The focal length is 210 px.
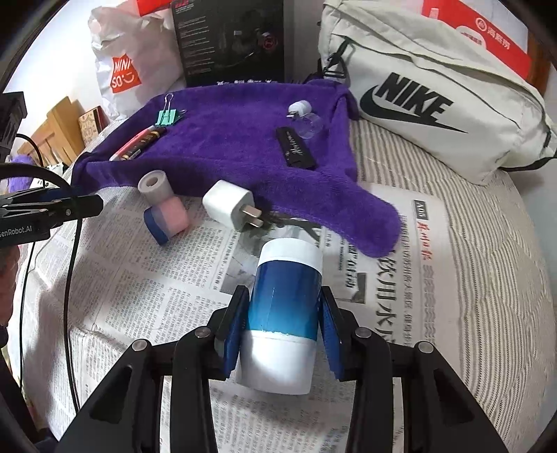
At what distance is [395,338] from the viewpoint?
11.2 centimetres

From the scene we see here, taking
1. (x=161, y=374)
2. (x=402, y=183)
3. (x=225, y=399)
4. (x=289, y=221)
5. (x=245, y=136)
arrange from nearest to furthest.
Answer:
1. (x=161, y=374)
2. (x=225, y=399)
3. (x=289, y=221)
4. (x=402, y=183)
5. (x=245, y=136)

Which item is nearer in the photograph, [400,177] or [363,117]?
[400,177]

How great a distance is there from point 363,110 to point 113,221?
0.335 metres

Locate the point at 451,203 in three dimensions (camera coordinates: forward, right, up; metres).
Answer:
(0.176, 0.181, 0.036)

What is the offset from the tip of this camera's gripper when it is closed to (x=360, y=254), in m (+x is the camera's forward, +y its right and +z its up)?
(0.018, 0.055, 0.024)

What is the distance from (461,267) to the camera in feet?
0.444

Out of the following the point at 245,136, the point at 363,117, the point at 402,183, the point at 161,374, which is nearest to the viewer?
the point at 161,374

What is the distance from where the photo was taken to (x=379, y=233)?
0.134 meters

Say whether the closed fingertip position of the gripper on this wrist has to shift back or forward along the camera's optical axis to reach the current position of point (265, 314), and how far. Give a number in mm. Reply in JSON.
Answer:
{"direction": "back", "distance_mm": 38}

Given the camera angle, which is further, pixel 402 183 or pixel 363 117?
pixel 363 117

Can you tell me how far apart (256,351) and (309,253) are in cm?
5.5

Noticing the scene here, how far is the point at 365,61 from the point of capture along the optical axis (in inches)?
7.18

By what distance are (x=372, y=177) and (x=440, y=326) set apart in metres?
0.147

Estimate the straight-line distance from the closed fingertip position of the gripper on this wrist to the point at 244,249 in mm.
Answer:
47

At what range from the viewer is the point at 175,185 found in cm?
17.4

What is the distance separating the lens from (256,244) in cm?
15.5

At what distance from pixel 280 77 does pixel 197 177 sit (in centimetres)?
28.5

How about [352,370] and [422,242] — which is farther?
[422,242]

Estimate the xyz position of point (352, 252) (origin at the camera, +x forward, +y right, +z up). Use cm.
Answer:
(14.9, 5.0, -1.1)

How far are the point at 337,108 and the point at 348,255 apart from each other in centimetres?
18.2

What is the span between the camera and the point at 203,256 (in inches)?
5.89

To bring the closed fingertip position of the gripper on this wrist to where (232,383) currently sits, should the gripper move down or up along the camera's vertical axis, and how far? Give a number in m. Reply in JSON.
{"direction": "down", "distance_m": 0.046}

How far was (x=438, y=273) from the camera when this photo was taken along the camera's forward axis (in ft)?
0.435

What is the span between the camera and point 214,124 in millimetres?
248

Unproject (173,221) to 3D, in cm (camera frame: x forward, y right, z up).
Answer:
(14.9, -8.5, 1.2)

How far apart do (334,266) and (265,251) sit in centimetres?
5.7
